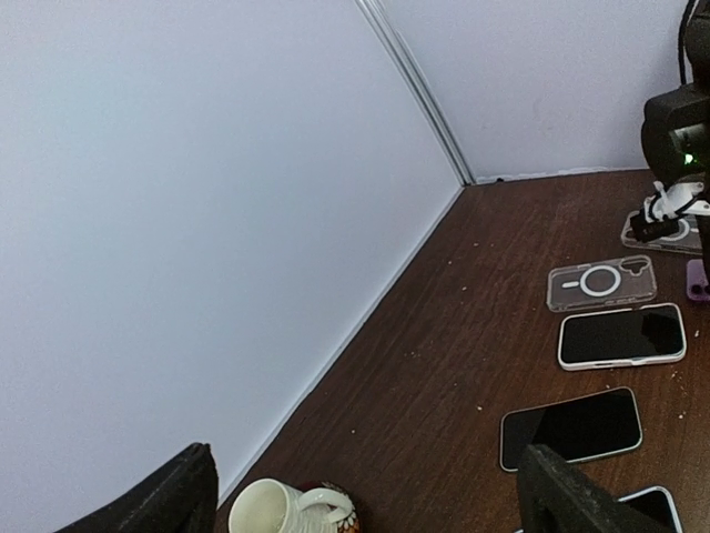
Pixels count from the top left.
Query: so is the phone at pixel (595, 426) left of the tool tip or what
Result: no
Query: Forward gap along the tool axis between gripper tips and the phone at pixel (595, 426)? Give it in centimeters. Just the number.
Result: 15.4
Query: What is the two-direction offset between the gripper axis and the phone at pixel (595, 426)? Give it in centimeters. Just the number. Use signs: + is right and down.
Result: [22.5, 17.2]
